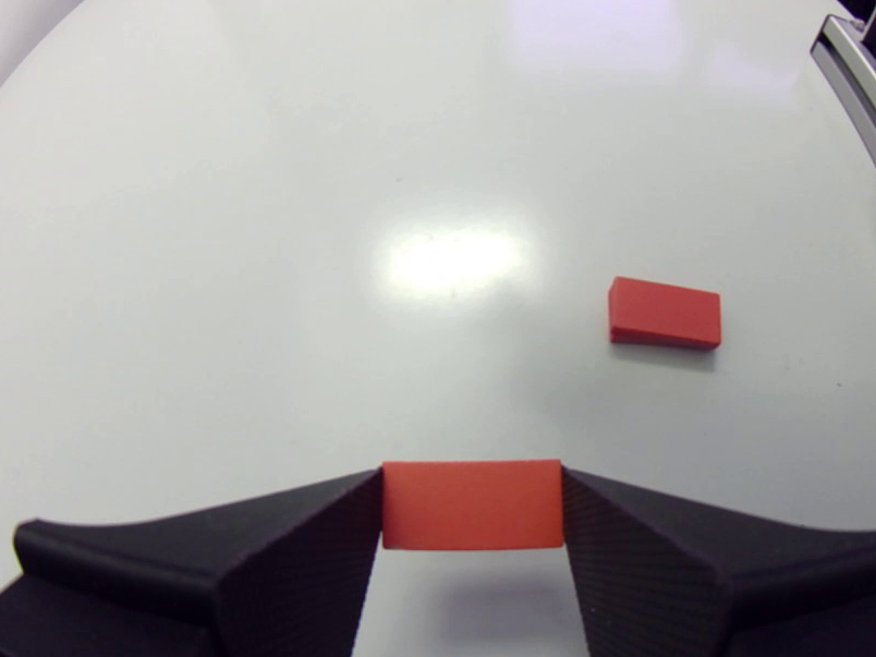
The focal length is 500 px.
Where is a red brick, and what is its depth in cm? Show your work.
Pixel: (471, 519)
Opposite edges: (471, 461), (472, 551)
Size in pixels = √((472 - 471)² + (551 - 461)²) = 90 px
Actual size ≈ 2.7 cm
Distance = focal length · actual size / size in pixels = 500 · 2.7 / 90 = 15.0 cm
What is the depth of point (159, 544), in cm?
5.5
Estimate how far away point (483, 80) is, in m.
0.228
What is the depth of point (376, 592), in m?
0.150
